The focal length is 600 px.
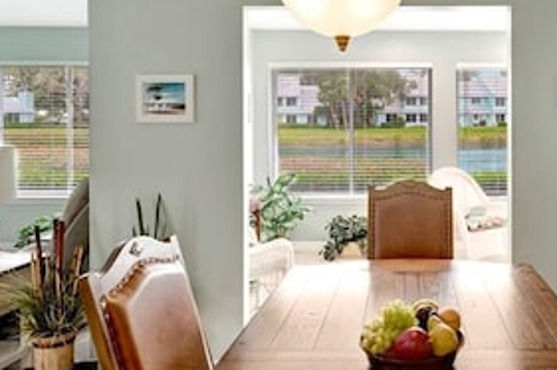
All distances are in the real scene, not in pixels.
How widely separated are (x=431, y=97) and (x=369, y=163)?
40.0 inches

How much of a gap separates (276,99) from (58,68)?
2469mm

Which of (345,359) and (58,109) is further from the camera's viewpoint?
(58,109)

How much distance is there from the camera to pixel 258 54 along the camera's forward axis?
674 cm

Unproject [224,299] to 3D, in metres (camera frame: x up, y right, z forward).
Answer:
(-0.66, -0.28, 3.81)

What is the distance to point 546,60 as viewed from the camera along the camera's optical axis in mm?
3296

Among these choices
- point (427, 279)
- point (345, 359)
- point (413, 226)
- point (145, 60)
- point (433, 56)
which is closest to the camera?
point (345, 359)

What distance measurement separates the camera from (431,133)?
6538 millimetres

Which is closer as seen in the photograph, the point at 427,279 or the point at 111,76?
the point at 427,279

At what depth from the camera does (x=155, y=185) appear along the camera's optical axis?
12.5ft

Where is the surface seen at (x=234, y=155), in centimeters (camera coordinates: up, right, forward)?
(19, -23, 372)

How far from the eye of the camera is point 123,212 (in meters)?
3.88

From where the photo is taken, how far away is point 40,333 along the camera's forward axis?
3.56 metres

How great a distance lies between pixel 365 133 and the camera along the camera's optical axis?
22.1 ft

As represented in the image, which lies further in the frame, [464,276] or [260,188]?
[260,188]

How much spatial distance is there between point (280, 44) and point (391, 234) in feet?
13.5

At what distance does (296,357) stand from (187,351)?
33 centimetres

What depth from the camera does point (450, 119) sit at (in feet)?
21.1

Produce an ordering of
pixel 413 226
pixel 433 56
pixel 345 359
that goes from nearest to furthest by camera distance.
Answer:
pixel 345 359 → pixel 413 226 → pixel 433 56

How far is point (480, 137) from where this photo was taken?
6466 millimetres

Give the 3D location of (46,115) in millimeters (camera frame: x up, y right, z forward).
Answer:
(826, -2516, 7447)

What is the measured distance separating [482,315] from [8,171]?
267cm

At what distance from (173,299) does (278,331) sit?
1.11 feet
